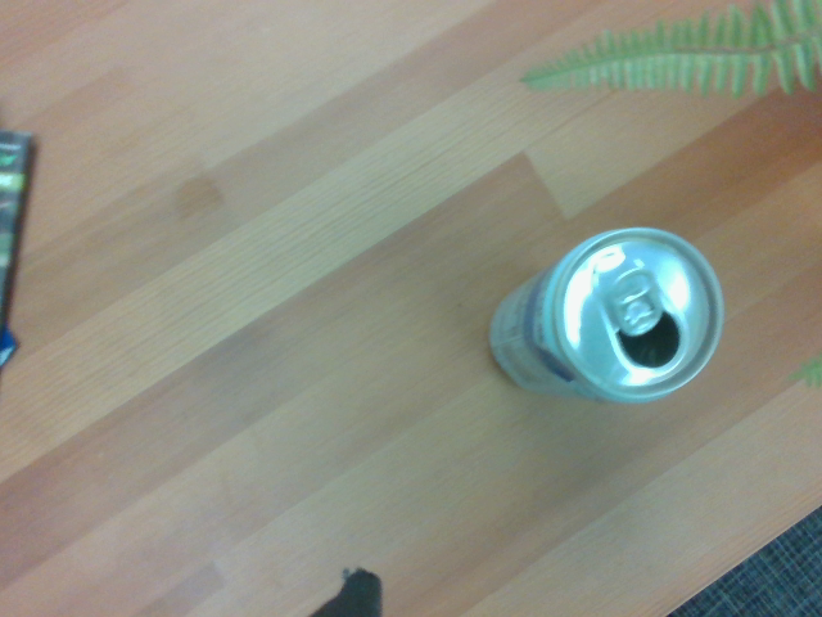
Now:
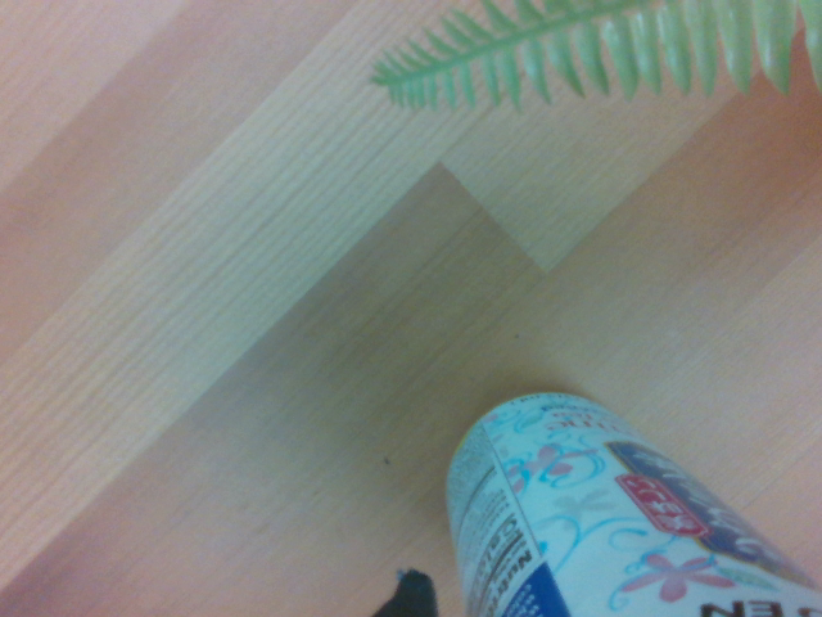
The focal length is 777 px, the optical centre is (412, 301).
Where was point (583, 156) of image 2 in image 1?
[596, 165]
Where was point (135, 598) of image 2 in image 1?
[307, 350]
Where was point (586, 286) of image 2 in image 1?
[586, 232]
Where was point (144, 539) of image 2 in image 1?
[320, 317]
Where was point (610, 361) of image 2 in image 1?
hidden
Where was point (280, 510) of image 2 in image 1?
[397, 319]
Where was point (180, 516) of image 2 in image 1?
[342, 309]
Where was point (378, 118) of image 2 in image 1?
[493, 123]
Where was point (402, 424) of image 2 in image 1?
[473, 287]
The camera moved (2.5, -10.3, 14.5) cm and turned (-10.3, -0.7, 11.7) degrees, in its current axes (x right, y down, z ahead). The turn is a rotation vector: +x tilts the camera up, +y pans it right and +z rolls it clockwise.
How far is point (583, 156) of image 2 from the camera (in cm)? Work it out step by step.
Same point in image 1: (596, 165)
Lens distortion: small
Without the rotation = (596, 165) rotated by (10.3, 0.7, -11.7) degrees = (568, -23)
Disparity in y = -23 − 156 = -179 px
Pixels from centre = -23 − 301 = -324 px
Depth = (focal length × move down − pixels from centre × move ahead) / disparity = (777 × (-10.3) − (-324) × 14.5) / (-179) = (-8003.1 − (-4698)) / (-179) = -3305.1 / (-179) = 18.5 cm
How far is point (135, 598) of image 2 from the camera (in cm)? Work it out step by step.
Same point in image 1: (307, 350)
Lens distortion: small
Without the rotation = (307, 350) rotated by (10.3, 0.7, -11.7) degrees = (314, 230)
Disparity in y = 230 − 598 = -368 px
Pixels from centre = 230 − 301 = -71 px
Depth = (focal length × move down − pixels from centre × move ahead) / disparity = (777 × (-10.3) − (-71) × 14.5) / (-368) = (-8003.1 − (-1029.5)) / (-368) = -6973.6 / (-368) = 18.9 cm
